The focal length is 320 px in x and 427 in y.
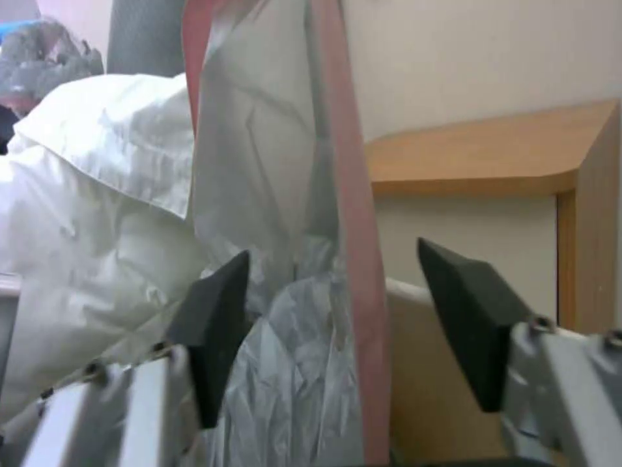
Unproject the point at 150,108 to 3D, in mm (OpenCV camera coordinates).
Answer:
(-167, -98, 329)

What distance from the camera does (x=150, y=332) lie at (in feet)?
1.48

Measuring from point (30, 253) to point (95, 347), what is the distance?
114 mm

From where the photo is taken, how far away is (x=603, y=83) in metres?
0.46

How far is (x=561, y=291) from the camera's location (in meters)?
0.28

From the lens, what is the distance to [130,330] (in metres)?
0.43

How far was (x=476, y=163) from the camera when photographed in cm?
34.3

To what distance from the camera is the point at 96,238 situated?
411 mm

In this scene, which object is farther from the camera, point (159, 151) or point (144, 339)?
point (144, 339)

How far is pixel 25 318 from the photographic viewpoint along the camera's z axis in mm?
369

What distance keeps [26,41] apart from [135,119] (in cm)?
48.3

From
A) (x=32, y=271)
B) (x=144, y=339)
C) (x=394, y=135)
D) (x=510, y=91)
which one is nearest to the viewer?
(x=32, y=271)

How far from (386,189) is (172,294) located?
1.041ft

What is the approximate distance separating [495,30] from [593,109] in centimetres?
18.6

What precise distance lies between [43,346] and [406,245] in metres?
0.45

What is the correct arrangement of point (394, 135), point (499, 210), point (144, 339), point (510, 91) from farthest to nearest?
point (394, 135)
point (510, 91)
point (144, 339)
point (499, 210)

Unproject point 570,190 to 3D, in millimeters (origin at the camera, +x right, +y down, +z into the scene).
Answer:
(215, -27, 259)

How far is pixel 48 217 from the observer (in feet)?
1.25

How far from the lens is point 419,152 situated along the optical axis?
18.91 inches

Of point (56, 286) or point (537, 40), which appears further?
point (537, 40)

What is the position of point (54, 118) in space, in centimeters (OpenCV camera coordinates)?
(-33.4, -11.3, 40.9)

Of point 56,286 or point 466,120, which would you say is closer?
point 56,286

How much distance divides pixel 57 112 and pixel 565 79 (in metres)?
0.73
